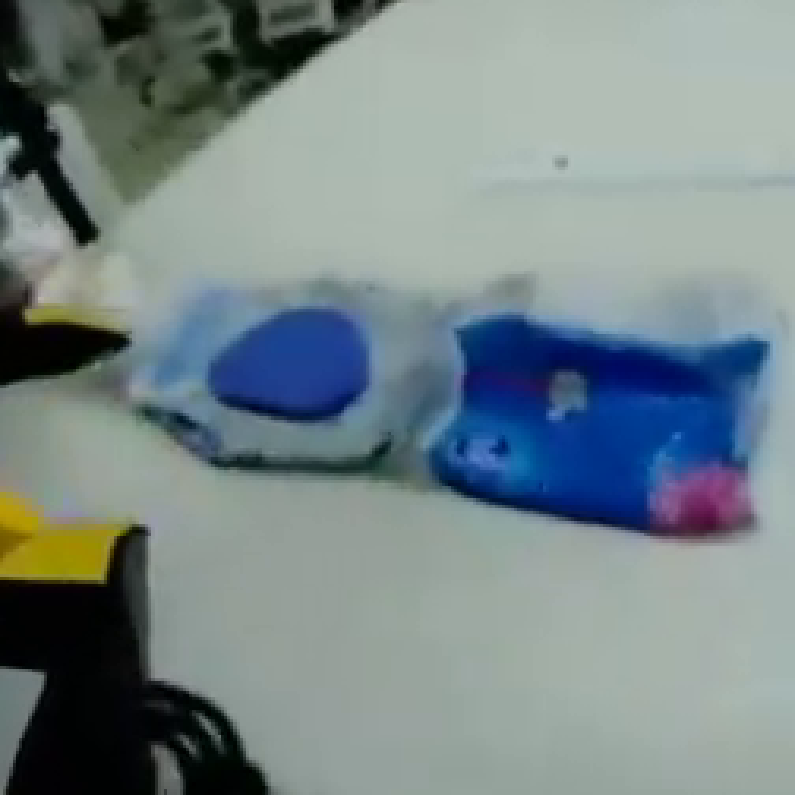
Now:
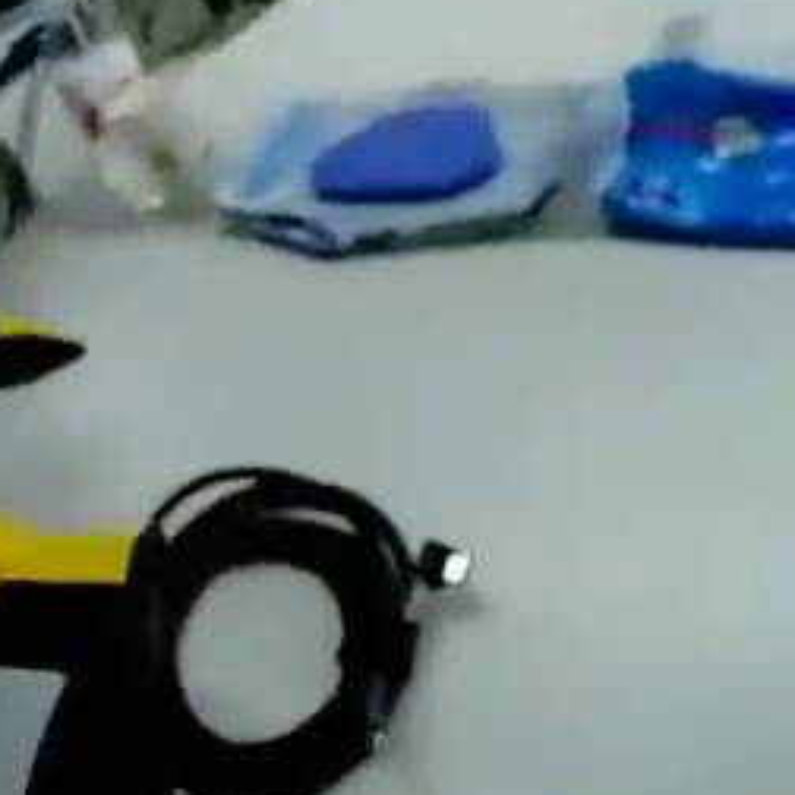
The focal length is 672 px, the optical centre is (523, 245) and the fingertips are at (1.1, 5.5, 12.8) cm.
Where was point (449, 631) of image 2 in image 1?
out of view
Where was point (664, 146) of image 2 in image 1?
[498, 398]
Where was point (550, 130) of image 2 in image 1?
[410, 353]
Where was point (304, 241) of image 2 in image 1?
[199, 444]
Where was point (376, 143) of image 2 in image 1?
[265, 347]
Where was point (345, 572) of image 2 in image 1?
[192, 765]
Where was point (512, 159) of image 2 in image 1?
[375, 381]
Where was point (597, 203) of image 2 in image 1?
[427, 459]
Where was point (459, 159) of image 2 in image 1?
[327, 381]
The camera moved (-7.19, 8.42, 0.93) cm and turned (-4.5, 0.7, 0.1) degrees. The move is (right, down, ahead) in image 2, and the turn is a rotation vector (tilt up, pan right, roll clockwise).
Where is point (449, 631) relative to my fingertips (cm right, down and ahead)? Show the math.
Match in image 1: out of view, so can't triangulate
Estimated depth ≈ 15.9 cm
Right of the camera ≈ -2.0 cm
Down from the camera ≈ 10.4 cm
From the fingertips = (right, down, depth) - fingertips = (-2.0, 10.4, 15.9) - (1.1, 5.5, 12.8) = (-3.1, 4.9, 3.1) cm
Between the fingers? no
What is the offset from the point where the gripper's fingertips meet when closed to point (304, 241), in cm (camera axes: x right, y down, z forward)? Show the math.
Match in image 1: (199, 444)
Lens distortion: too large to triangulate
Estimated depth ≈ 31.1 cm
Right of the camera ≈ -10.5 cm
Down from the camera ≈ -0.2 cm
From the fingertips = (right, down, depth) - fingertips = (-10.5, -0.2, 31.1) - (1.1, 5.5, 12.8) = (-11.6, -5.7, 18.3) cm
Between the fingers? no
